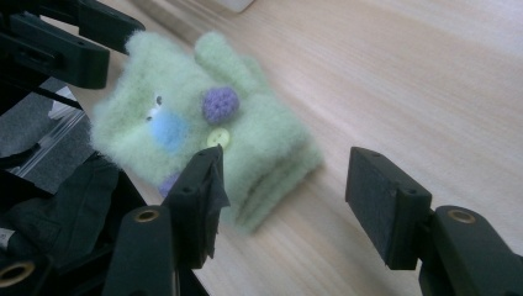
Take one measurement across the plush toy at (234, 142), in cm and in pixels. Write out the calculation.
Real size: about 10.8 cm
Opposite edges: (125, 71), (296, 183)
Apparent size = sqrt((296 - 125)^2 + (183 - 71)^2) = 204 px
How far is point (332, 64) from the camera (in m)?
0.164
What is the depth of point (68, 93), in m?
1.166
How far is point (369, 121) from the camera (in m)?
0.143
